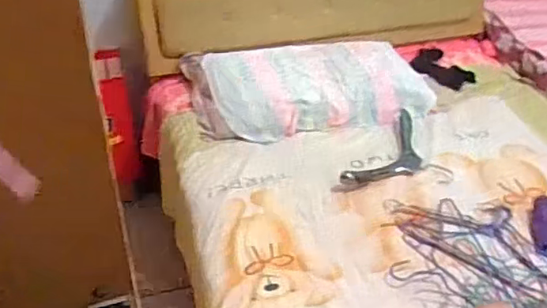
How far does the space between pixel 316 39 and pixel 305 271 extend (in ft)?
3.71

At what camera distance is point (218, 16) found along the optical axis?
6.618 feet

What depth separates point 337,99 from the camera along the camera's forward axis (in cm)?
179.7

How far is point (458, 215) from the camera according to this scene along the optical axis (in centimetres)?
144.7

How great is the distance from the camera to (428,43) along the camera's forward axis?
7.171ft

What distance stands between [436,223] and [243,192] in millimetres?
481

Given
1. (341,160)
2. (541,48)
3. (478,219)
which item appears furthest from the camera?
(541,48)

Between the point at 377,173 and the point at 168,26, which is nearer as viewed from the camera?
the point at 377,173

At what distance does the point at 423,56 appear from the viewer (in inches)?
86.25

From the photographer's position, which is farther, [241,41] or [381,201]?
[241,41]

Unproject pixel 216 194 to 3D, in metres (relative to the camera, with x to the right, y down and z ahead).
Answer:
(-0.143, 0.103, 1.477)

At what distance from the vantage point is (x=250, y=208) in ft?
4.71

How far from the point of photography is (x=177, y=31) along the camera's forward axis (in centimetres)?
192.9

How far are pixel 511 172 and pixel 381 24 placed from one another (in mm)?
1035

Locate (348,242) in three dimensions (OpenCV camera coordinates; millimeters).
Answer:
(174, 204, 1344)

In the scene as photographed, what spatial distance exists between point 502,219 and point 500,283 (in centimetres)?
24.2

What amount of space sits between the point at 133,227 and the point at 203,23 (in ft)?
2.40

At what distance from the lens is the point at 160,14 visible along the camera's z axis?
1.89 m

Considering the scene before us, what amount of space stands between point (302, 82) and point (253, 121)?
0.876 ft

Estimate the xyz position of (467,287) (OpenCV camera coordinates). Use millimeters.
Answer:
(412, 284, 1240)

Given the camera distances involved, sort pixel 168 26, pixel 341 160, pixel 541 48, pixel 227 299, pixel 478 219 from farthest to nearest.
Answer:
pixel 541 48 > pixel 168 26 > pixel 341 160 > pixel 478 219 > pixel 227 299

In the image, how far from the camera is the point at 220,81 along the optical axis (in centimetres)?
172.9

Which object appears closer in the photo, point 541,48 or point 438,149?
point 438,149
